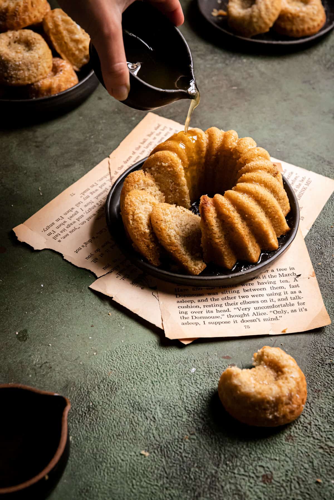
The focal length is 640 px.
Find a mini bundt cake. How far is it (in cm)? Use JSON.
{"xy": [220, 214], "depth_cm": 45.8}
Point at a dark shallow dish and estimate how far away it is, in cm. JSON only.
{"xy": [211, 270], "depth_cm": 46.9}
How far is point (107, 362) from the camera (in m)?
0.439
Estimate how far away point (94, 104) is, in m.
0.630
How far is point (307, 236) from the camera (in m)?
0.513
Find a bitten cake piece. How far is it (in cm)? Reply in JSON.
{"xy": [265, 389], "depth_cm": 39.5}
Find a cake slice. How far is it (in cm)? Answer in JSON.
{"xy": [142, 223], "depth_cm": 46.5}
